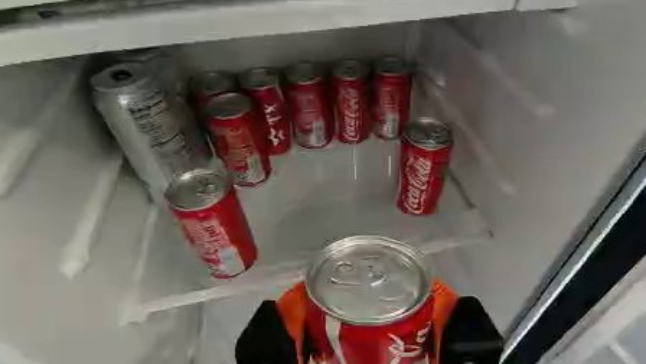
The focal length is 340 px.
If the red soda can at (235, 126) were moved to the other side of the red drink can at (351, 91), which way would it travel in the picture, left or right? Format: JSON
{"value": "right"}
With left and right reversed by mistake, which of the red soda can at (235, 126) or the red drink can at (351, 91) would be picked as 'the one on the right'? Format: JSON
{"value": "the red soda can"}
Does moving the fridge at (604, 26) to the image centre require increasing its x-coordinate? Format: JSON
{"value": "no"}
